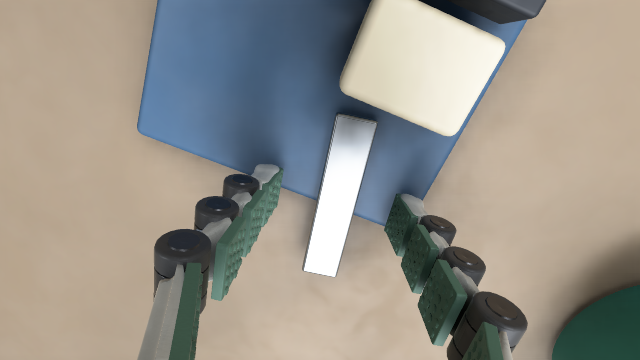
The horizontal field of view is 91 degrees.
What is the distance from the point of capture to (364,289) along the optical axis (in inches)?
7.77

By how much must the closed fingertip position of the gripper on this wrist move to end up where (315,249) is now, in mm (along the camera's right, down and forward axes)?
(-10, 21, 21)

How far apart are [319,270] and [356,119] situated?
0.085 metres

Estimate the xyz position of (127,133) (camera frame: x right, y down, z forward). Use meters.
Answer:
(-0.103, -0.025, 0.168)

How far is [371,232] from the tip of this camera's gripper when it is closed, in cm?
4.2

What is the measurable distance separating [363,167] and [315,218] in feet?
0.120

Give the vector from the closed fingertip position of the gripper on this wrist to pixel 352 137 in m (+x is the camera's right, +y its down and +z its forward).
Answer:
(0.007, -0.036, -0.003)

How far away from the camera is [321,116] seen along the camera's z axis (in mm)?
149

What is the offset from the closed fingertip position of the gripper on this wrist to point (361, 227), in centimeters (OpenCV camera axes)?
(1.6, 1.1, 3.2)

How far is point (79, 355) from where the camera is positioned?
0.772ft

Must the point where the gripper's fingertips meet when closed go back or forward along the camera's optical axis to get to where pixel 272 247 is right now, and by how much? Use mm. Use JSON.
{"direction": "forward", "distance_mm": 41}

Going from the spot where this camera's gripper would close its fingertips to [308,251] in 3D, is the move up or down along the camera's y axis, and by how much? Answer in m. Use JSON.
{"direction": "down", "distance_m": 0.022}

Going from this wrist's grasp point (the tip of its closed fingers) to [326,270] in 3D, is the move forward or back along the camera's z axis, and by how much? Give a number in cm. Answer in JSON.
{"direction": "forward", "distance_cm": 2.5}

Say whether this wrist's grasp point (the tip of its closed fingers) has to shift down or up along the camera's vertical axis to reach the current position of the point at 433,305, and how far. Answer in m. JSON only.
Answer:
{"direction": "down", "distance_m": 0.026}

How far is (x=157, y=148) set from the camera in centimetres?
17.0

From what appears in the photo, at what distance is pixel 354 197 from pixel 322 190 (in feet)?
0.053

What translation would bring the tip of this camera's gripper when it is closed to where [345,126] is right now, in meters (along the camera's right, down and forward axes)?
(0.004, -0.041, -0.005)

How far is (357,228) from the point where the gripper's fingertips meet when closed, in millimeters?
38

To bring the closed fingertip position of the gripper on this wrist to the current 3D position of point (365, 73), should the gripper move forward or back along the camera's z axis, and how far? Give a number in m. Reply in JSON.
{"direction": "back", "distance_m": 0.035}

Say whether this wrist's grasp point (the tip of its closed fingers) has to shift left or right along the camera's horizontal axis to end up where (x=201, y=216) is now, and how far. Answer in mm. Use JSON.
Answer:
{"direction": "left", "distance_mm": 47}
